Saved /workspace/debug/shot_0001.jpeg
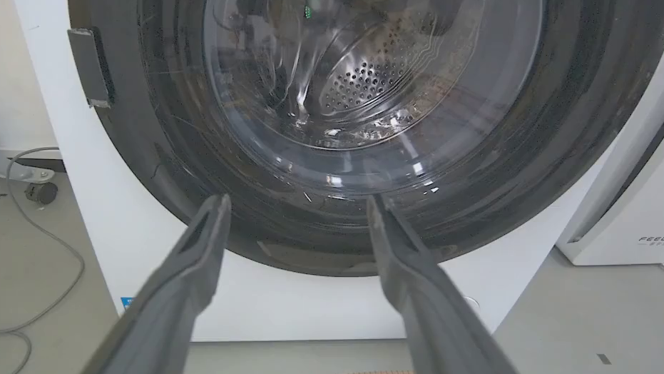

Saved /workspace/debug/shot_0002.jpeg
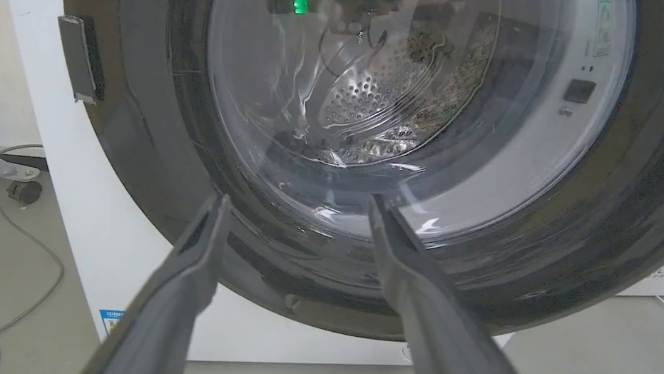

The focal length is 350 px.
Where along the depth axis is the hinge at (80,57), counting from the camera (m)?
0.231
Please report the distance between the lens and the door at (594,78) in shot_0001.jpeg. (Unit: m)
0.318
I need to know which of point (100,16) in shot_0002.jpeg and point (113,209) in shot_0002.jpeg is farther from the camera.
point (113,209) in shot_0002.jpeg
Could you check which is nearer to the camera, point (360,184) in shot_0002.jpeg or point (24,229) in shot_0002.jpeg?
point (360,184) in shot_0002.jpeg
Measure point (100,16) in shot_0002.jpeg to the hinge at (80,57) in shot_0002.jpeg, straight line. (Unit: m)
0.033
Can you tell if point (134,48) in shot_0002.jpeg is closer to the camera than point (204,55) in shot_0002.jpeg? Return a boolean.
true
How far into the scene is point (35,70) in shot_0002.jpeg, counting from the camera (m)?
0.261
